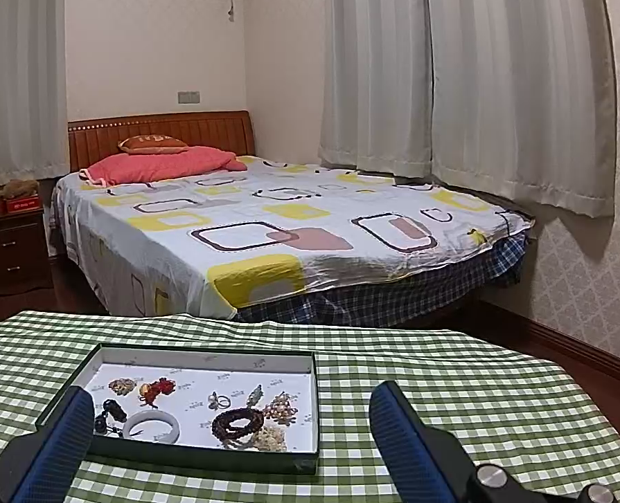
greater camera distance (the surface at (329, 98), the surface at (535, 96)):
The surface at (329, 98)
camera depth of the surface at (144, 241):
1.0 m
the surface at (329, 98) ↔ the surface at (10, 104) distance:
1.9 m
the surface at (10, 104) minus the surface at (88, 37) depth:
-0.3 m
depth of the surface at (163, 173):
2.2 m
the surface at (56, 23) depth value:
2.0 m
